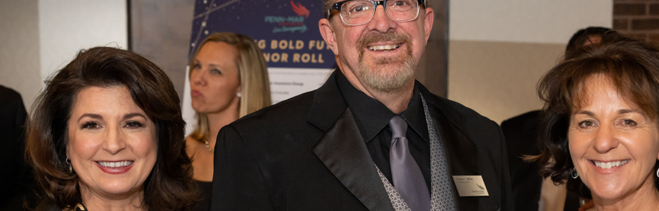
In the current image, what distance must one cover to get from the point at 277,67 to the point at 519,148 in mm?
2552

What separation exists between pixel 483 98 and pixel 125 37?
298cm

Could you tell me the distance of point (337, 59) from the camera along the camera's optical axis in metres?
1.89

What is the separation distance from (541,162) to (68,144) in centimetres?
124

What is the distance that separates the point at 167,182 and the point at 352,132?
0.56 meters

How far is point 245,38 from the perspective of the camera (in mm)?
3606

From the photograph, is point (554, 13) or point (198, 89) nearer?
point (198, 89)

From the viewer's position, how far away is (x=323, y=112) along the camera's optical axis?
1.78 metres

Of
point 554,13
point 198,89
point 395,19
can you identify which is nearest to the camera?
point 395,19

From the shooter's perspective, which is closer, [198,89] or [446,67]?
[198,89]

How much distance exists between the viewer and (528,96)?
6.01 meters

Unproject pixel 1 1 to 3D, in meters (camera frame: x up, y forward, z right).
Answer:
(0.85, 6.16, -2.65)

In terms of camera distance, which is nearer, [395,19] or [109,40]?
[395,19]

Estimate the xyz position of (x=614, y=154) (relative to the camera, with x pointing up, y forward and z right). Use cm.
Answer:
(-11, 166, 64)

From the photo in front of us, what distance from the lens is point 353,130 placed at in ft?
5.73

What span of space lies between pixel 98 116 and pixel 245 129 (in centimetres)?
40

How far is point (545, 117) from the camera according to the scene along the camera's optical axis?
75.8 inches

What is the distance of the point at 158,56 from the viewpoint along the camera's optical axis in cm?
618

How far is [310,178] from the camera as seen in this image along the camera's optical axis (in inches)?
67.0

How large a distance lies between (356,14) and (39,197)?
1.00 metres

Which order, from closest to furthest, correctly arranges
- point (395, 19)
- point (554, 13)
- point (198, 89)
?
point (395, 19) < point (198, 89) < point (554, 13)

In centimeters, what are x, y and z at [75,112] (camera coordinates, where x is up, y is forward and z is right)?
(-2, 187, -63)

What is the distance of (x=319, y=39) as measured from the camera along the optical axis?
5.75 m
